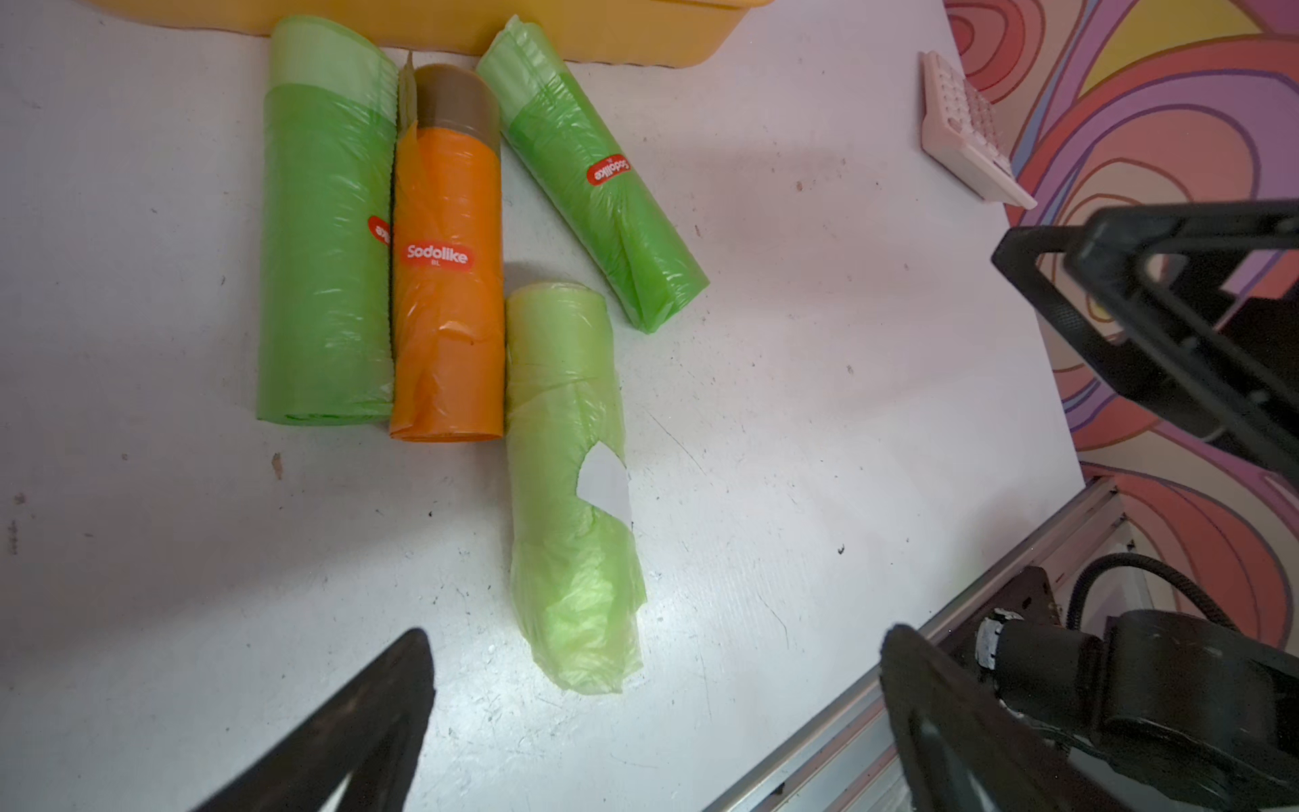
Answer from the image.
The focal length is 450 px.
If a cloth is pulled across the picture starting from the left edge, which gets covered first: the angled green roll at pixel (x=597, y=191) or the darker green roll at pixel (x=323, y=268)?
the darker green roll
Project the centers of the angled green roll at pixel (x=597, y=191) and the darker green roll at pixel (x=323, y=268) onto the image's horizontal axis. Which end of the resulting interval, left or right, comes from the darker green roll at pixel (x=323, y=268)?
left
If the orange roll at pixel (x=448, y=316) were knocked straight sideways toward the closer of the photo's left and right edges, which edge would it head for, right or left?
left
From the middle of the image, which direction, right or left, should a sideways sweep go so that it reaches the border having never met the orange roll at pixel (x=448, y=316)?
right
